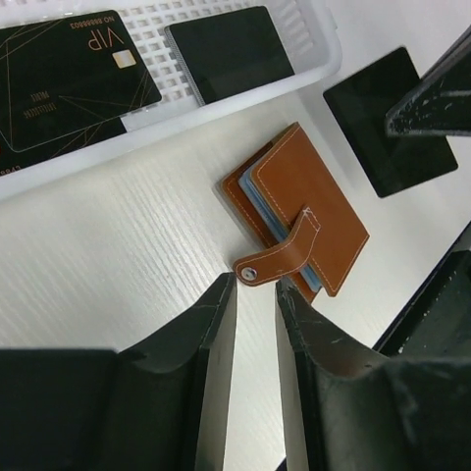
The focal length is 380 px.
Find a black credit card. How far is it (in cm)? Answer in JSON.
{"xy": [51, 78], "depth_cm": 18.8}
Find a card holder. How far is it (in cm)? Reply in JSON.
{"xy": [290, 181], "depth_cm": 24.4}
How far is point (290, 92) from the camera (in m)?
0.282
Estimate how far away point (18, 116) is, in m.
0.178
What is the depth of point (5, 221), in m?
0.176
